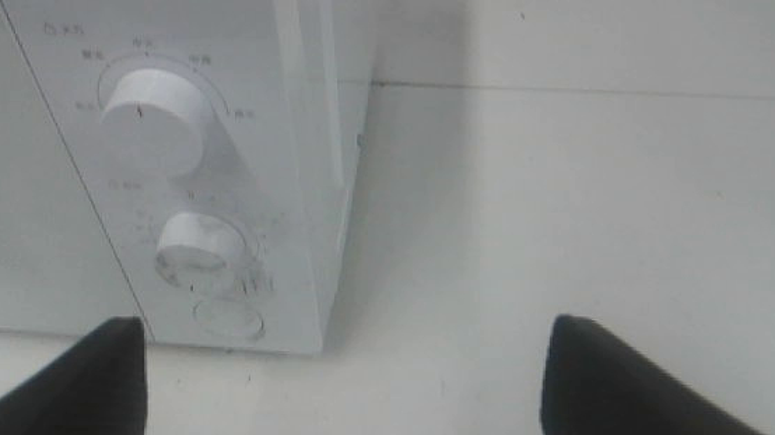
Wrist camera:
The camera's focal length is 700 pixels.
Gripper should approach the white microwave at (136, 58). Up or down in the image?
Up.
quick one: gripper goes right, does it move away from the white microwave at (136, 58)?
Yes.
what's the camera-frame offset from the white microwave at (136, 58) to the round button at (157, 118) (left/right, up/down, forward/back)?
0.8 centimeters to the right, 2.1 centimeters down and 0.3 centimeters back.
